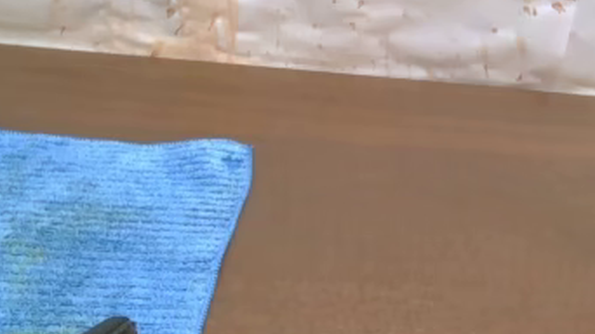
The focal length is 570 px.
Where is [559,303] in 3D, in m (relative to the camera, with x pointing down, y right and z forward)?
(0.085, 0.163, 0.336)

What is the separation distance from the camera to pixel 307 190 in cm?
42.3

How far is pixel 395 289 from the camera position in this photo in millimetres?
342

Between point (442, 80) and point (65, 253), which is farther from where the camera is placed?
point (442, 80)

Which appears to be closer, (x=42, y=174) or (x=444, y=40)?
(x=42, y=174)

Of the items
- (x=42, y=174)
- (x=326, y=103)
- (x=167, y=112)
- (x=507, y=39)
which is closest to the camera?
(x=42, y=174)

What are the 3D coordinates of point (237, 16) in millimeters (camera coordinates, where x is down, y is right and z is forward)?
(-157, -60, 592)

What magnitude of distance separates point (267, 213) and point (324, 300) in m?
0.087

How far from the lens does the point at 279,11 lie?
0.586 m

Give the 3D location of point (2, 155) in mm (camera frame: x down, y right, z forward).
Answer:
(-9, -211, 435)

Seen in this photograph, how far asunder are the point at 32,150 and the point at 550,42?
1.655 ft

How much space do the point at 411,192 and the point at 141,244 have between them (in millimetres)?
195

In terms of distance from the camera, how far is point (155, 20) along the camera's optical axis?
59.6 centimetres

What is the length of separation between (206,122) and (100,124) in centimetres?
8.5

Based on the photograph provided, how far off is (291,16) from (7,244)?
34.9 cm

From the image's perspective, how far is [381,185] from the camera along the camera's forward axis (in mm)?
435

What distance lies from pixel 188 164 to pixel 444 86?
301mm

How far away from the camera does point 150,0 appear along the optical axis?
0.587m

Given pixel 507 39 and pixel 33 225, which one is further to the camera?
pixel 507 39

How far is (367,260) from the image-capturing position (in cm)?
36.3

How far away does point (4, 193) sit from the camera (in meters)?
0.398

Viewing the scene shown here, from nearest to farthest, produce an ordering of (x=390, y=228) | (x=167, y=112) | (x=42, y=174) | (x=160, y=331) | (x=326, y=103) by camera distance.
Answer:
(x=160, y=331)
(x=390, y=228)
(x=42, y=174)
(x=167, y=112)
(x=326, y=103)

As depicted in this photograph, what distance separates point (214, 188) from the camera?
1.352 feet
